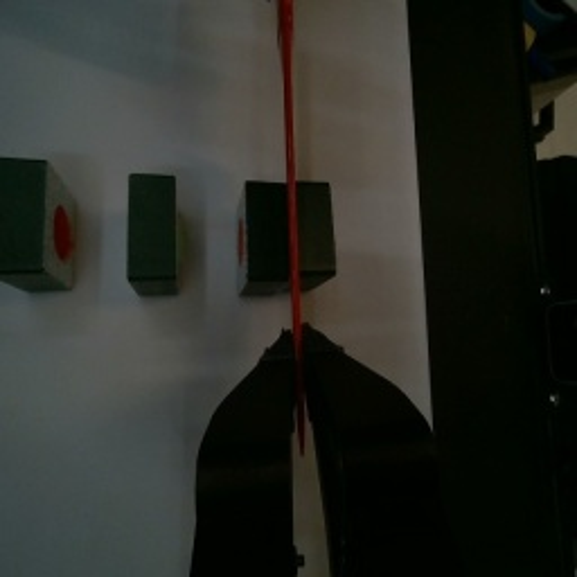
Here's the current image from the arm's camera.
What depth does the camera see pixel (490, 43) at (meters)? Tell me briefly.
The camera sees pixel (490, 43) at a depth of 0.240 meters.
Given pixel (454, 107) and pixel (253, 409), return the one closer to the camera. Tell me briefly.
Comparing pixel (454, 107) with pixel (253, 409), the nearer to the camera is pixel (253, 409).
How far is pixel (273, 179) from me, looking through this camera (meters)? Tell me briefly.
The estimated depth of pixel (273, 179) from the camera is 0.191 meters.
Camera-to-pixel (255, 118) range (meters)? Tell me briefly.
The camera is separated from pixel (255, 118) by 0.195 meters.
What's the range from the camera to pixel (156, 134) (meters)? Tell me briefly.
The range from the camera to pixel (156, 134) is 0.182 meters.
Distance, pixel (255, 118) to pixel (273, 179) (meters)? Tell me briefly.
distance from pixel (255, 118) to pixel (273, 179) is roughly 0.029 meters
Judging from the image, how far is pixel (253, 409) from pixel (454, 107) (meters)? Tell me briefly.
The distance from pixel (253, 409) to pixel (454, 107) is 0.214 meters.
